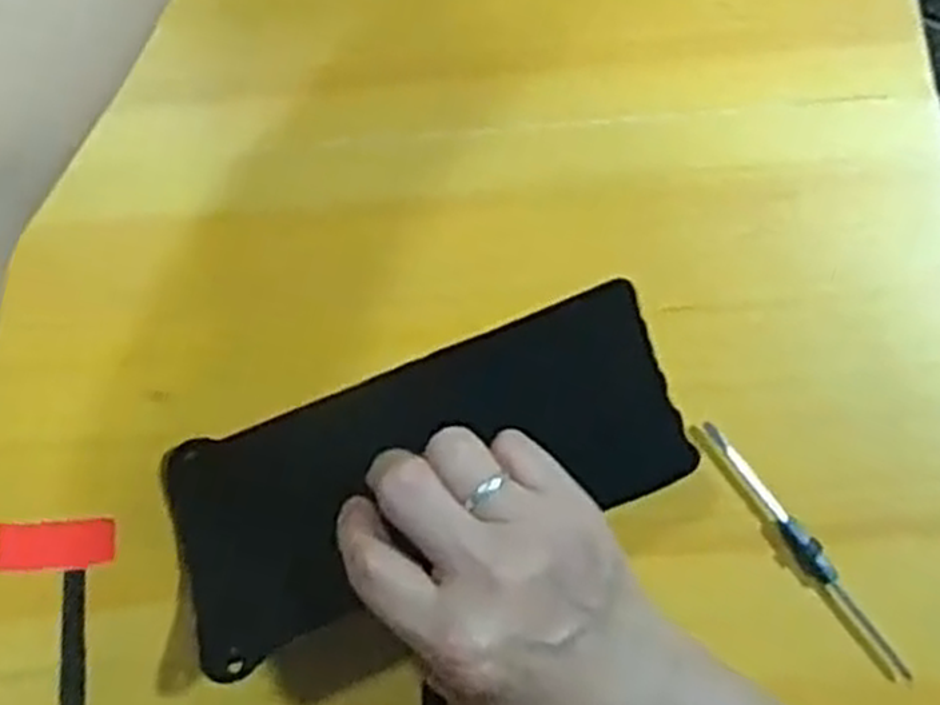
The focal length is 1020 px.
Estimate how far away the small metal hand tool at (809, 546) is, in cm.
39.0
